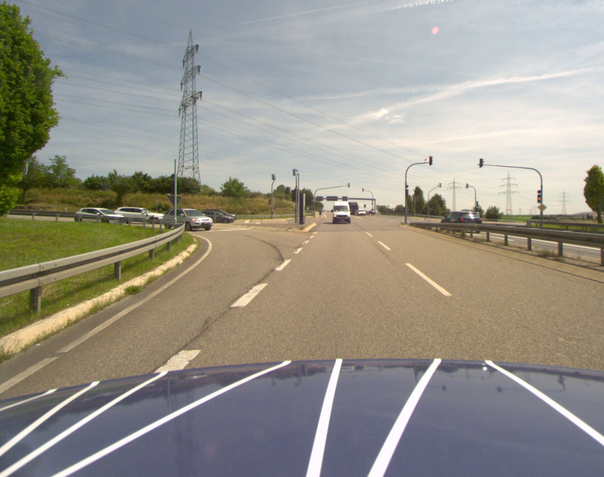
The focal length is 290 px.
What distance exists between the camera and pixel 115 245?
13.8 m

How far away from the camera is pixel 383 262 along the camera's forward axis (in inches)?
346

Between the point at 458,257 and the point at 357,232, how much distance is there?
37.1 feet

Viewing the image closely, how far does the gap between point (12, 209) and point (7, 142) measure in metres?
2.23

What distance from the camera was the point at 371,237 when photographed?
53.8ft

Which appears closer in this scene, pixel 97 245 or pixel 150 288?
pixel 150 288

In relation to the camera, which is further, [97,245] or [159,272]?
[97,245]

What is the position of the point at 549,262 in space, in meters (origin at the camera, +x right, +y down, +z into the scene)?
(6.63, 0.66, 7.05)

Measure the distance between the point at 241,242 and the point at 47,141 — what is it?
830cm

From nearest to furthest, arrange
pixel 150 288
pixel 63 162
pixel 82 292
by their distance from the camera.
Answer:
pixel 82 292 → pixel 150 288 → pixel 63 162

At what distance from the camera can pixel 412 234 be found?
17746 mm

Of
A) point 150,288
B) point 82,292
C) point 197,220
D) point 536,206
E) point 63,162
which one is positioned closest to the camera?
point 82,292

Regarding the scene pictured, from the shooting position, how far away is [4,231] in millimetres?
13386

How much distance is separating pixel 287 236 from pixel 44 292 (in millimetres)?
14755

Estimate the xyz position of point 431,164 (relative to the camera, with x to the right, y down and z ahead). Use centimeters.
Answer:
(1251, -709, 2608)

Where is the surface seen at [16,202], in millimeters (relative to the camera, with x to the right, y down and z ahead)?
(-9376, -1264, 10993)

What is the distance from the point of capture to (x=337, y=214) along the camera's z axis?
3195cm

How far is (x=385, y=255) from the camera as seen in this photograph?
10.3 meters

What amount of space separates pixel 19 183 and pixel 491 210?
87246 millimetres

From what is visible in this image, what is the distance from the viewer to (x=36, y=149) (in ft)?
35.8

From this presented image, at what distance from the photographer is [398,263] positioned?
861 centimetres

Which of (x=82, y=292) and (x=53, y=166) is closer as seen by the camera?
(x=82, y=292)

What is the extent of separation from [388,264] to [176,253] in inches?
284
